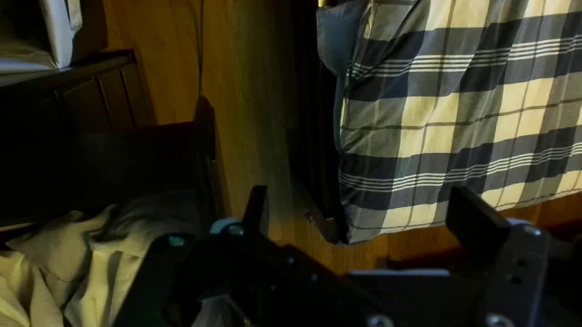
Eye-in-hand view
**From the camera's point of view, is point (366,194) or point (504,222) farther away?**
point (366,194)

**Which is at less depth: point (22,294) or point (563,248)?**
point (563,248)

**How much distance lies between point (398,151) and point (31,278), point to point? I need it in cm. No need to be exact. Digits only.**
76

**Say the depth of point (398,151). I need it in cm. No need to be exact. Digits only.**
85

